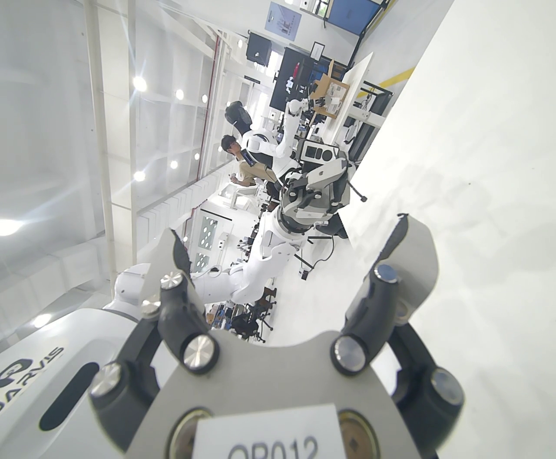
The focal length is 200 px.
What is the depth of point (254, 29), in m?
3.388
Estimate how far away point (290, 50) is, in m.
3.353
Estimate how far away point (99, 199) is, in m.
3.386
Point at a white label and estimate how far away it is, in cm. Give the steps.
Position in the image: (307, 432)
Endpoints: (196, 431), (339, 431)
Apparent size = 339 - 196 = 143 px
Physical size ≈ 3.5 cm
Distance = focal length · physical size / apparent size = 200 · 3.5 / 143 = 4.9 cm
